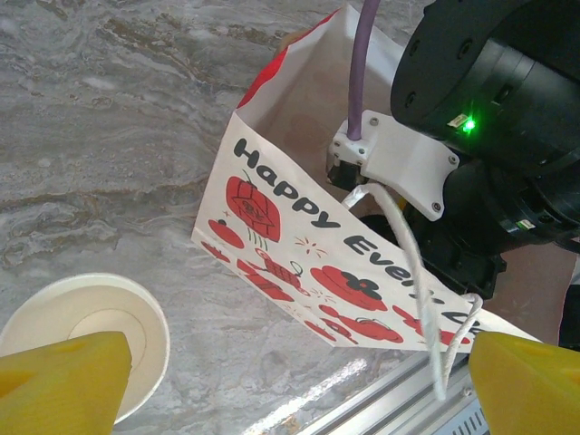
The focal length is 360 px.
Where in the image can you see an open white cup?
[86,331]

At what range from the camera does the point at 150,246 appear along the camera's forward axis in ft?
1.25

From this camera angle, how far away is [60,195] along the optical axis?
364mm

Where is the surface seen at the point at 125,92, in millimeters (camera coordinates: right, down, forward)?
(-202, -149, 421)

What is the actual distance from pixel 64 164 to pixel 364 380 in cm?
41.5

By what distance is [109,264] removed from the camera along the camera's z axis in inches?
14.22

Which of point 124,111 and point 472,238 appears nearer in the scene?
point 472,238

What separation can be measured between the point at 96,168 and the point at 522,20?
0.40 metres

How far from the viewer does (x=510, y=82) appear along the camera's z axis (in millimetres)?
114

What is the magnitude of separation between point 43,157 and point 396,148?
36.1 centimetres

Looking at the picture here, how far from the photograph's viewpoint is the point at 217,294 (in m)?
0.39

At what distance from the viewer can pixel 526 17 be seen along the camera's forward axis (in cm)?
10.0

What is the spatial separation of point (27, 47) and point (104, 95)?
0.09m

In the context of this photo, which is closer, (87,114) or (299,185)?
(299,185)

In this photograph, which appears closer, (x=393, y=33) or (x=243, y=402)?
(x=243, y=402)

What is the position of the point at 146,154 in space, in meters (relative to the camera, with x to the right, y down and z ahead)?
(-0.171, -0.073, 0.409)

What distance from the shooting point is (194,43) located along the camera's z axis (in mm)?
476

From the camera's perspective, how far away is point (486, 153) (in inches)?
5.43
